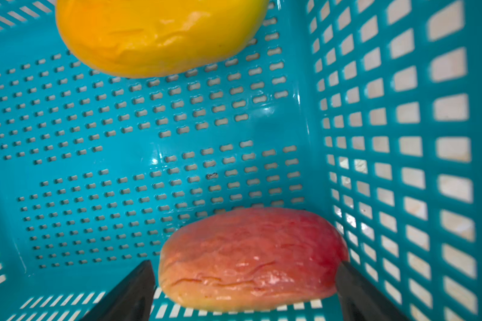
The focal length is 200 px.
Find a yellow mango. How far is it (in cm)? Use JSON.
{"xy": [160, 28], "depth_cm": 9.5}
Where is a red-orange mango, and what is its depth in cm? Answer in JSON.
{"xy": [251, 256], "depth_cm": 10.7}
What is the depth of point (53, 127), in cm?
16.7
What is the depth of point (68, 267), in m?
0.187
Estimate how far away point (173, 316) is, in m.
0.143
